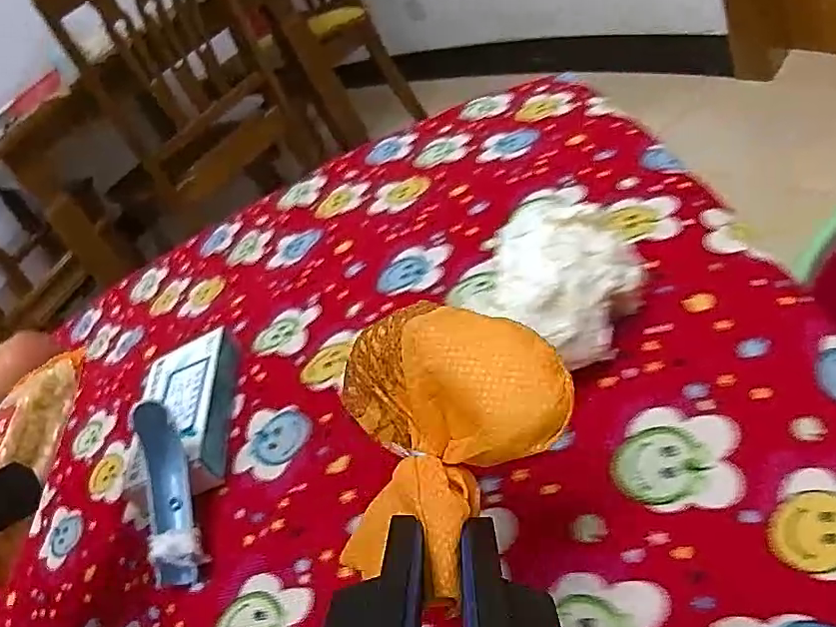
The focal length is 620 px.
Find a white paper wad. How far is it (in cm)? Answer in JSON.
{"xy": [566, 282], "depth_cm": 19.2}
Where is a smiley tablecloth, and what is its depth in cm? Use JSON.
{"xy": [711, 491], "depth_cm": 16.6}
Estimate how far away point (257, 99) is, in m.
1.301
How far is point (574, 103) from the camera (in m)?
0.364
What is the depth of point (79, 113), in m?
0.984
